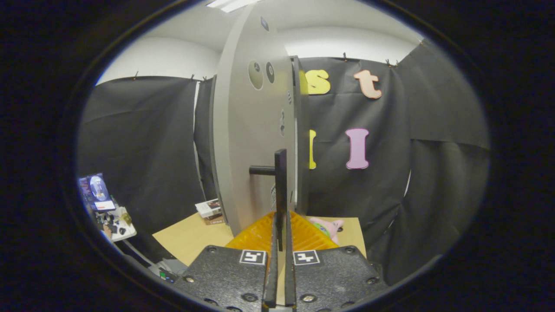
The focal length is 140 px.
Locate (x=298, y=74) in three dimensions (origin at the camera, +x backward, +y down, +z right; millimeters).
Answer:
(-386, -323, 58)

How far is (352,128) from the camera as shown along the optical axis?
815mm

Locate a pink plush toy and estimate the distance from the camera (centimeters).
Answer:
[332,225], 62.3 centimeters

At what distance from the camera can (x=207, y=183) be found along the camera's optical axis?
1.189 meters

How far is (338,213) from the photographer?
942 mm

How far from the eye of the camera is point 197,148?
45.44 inches

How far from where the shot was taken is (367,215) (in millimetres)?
869

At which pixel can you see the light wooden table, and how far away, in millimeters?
(186, 236), 541 millimeters

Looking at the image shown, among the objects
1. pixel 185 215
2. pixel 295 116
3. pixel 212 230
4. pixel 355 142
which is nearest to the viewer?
pixel 295 116

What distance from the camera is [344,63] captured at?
0.740 metres

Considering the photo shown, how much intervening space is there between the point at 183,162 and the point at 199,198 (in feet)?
1.424

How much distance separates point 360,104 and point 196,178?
60.37 inches

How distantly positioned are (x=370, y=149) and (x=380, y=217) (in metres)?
0.667

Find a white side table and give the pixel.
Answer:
(126, 232)

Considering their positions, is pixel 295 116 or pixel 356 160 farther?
pixel 356 160

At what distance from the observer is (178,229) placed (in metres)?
0.585

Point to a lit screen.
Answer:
(96, 190)

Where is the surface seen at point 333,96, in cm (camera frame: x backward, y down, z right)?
(-82.6, -48.7, 35.5)

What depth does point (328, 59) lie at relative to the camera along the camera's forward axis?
0.774 m

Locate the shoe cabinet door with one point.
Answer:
(256, 143)

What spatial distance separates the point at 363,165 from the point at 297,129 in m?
0.665
